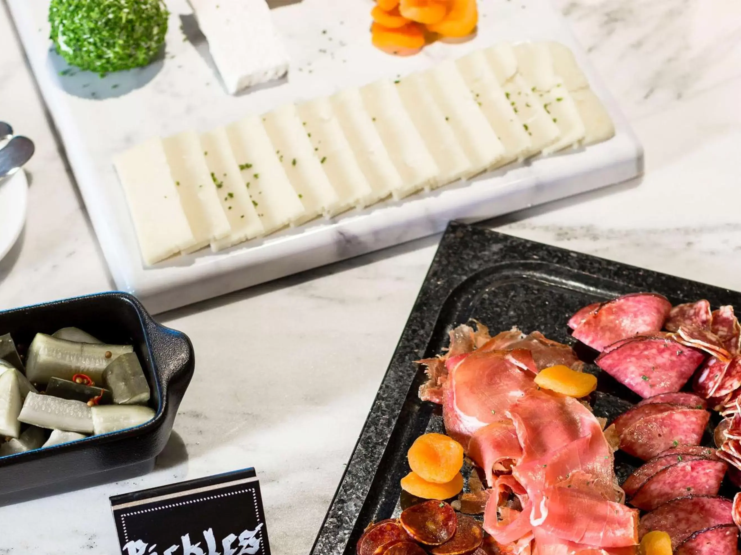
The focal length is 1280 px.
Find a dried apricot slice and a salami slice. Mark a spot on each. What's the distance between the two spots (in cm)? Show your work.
Dried apricot slice: pixel (566, 381), depth ≈ 78.0 cm
Salami slice: pixel (651, 365), depth ≈ 79.7 cm
Offset across the image ≈ 5.7 cm
Depth offset = 79.7 − 78.0 = 1.7 cm
Distance = √(offset across the image² + depth offset²) = √(5.7² + 1.7²) = 5.9 cm
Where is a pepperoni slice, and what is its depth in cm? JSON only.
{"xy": [429, 521], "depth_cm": 75.7}
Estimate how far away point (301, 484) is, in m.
0.820
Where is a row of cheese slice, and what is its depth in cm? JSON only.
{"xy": [359, 149], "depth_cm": 90.5}
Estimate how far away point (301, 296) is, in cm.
90.0
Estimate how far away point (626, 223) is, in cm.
93.9
